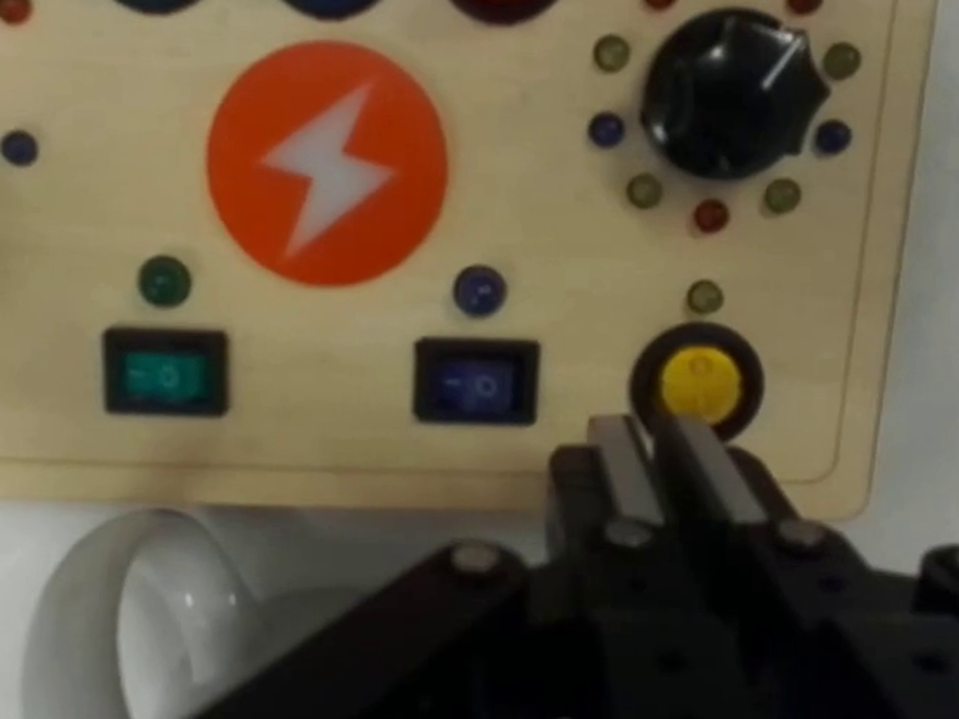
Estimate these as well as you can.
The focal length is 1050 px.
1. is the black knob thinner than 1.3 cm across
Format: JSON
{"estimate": false}
